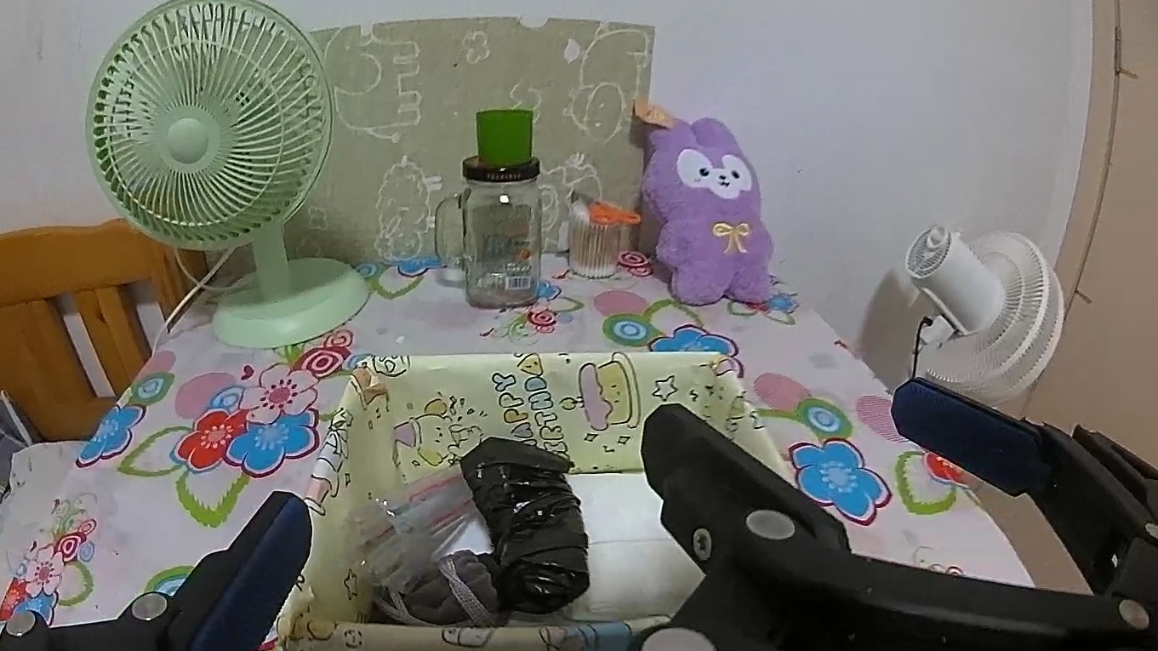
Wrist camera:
(1) I'm wondering whether the green lid is less wide than 2.4 cm. Yes or no?
Solution: no
(2) I'd like to know which is nearer the camera: the green lid or the box at (407, 418).
Solution: the box
(3) In terms of depth, which comes first from the camera: the purple plush bunny or the green fan?
Solution: the green fan
